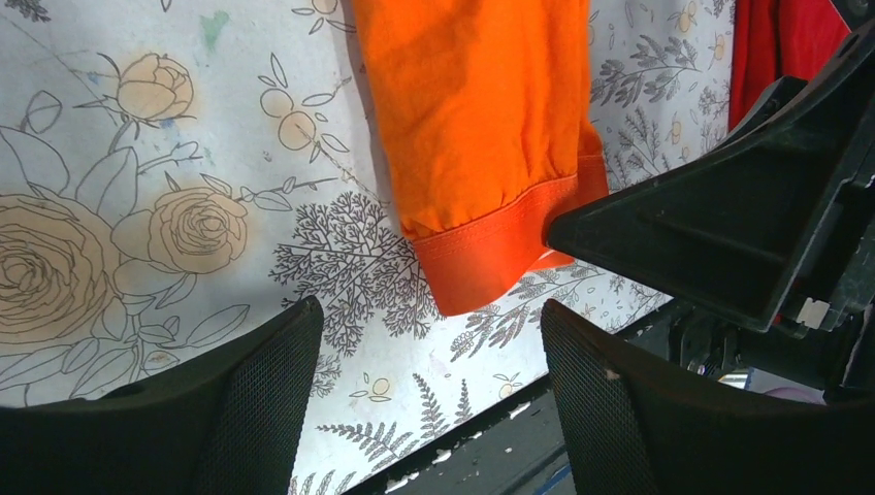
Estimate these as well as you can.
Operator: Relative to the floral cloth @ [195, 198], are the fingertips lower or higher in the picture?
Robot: lower
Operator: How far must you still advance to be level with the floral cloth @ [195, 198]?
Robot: 1.3 centimetres
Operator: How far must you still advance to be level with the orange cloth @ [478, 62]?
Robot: 5.7 centimetres
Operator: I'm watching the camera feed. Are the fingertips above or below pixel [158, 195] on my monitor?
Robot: below
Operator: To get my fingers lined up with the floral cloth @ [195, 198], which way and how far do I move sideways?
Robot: 6.9 centimetres to the left
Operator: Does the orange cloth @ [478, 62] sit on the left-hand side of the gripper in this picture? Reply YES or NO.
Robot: NO
